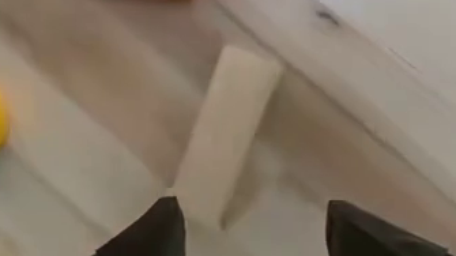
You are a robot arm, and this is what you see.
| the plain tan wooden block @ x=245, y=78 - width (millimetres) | 24 |
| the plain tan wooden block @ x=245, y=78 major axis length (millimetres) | 75 |
